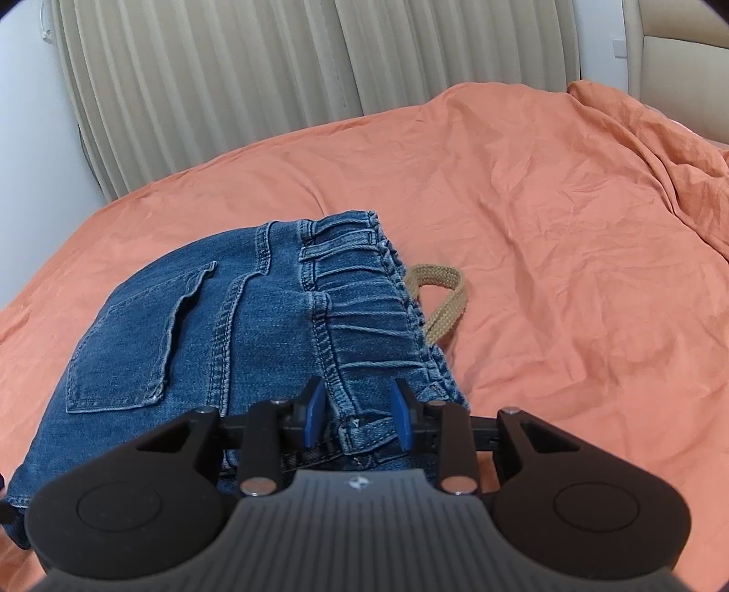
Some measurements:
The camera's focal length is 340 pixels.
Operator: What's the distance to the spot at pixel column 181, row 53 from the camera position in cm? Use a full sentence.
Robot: Seen from the camera, the spot at pixel column 181, row 53 lies at a depth of 99.8 centimetres.
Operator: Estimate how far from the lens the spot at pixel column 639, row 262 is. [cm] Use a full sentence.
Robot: The spot at pixel column 639, row 262 sits 20.0 centimetres from the camera.
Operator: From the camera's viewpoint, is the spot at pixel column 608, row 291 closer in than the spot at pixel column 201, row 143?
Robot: yes
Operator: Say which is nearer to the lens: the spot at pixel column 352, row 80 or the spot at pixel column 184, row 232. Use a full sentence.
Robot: Comparing the spot at pixel column 352, row 80 and the spot at pixel column 184, row 232, the smaller distance from the camera belongs to the spot at pixel column 184, row 232.
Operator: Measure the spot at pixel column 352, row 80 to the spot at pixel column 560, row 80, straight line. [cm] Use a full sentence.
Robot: The Euclidean distance from the spot at pixel column 352, row 80 to the spot at pixel column 560, row 80 measures 98.9 centimetres.
